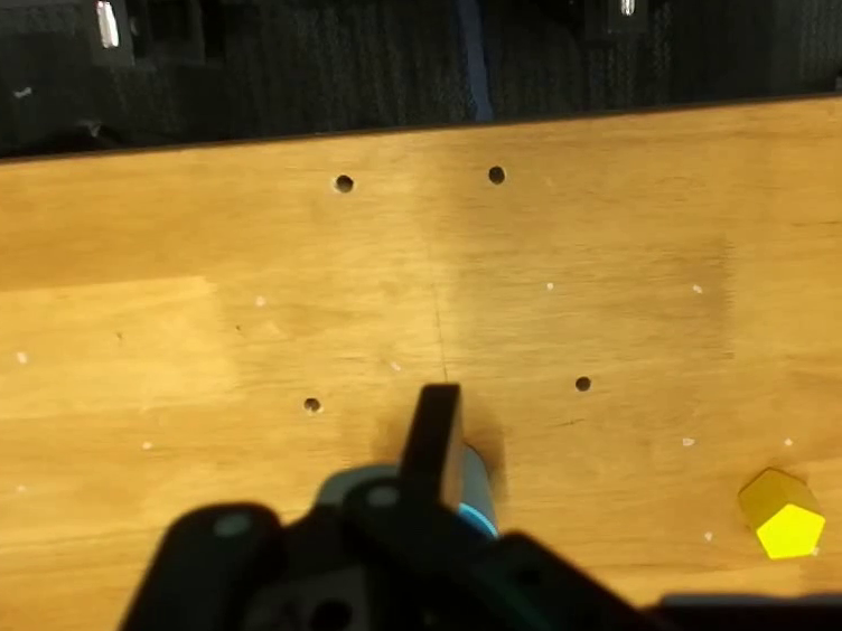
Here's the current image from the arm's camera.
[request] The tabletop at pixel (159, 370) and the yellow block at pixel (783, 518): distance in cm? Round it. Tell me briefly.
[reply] Close to 38 centimetres.
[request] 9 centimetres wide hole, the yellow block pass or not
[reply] yes
